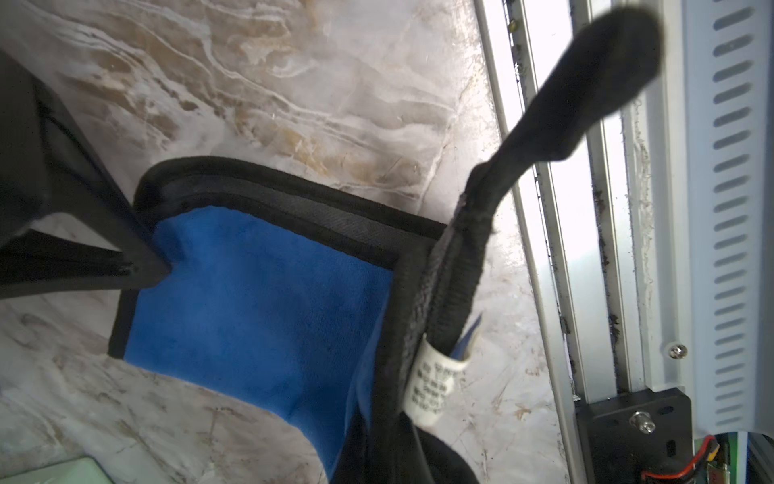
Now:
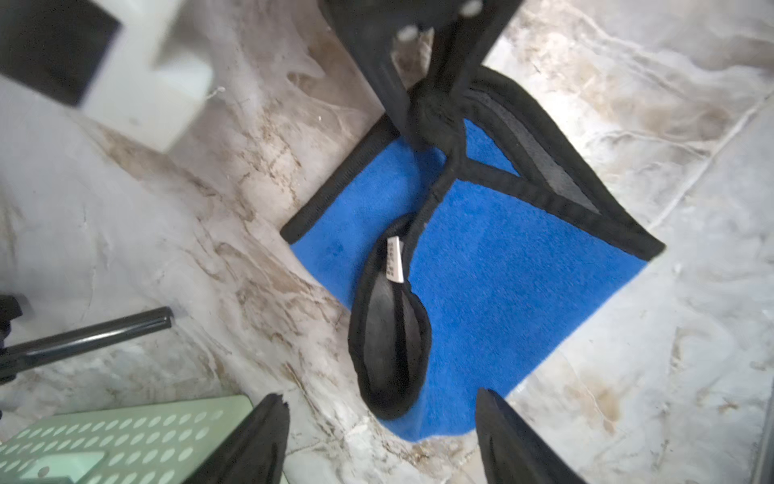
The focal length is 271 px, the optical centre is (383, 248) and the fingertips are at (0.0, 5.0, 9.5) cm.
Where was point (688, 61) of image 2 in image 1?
[371, 123]
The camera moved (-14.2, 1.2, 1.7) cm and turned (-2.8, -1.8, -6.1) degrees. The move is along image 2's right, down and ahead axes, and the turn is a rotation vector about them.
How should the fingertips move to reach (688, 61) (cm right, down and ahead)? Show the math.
In image 1: (371, 123)
Lens distortion: small
With the camera's turn undone = (371, 123) rotated by (2.8, 1.8, 6.1) degrees = (394, 106)
Parallax in x = 394 - 688 = -294 px
Pixels from centre = 394 - 383 = 11 px
Depth = (focal length × move right - pixels from centre × move ahead) / parallax = (271 × (-14.2) - 11 × 1.7) / (-294) = (-3848.2 - 18.7) / (-294) = -3866.9 / (-294) = 13.2 cm
Right of the camera ≈ 14.9 cm
Down from the camera ≈ -8.5 cm
From the fingertips = (right, down, depth) - fingertips = (14.9, -8.5, 13.2) - (0.0, 5.0, 9.5) = (14.9, -13.5, 3.7) cm
Would closing now pinch that exact spot? no
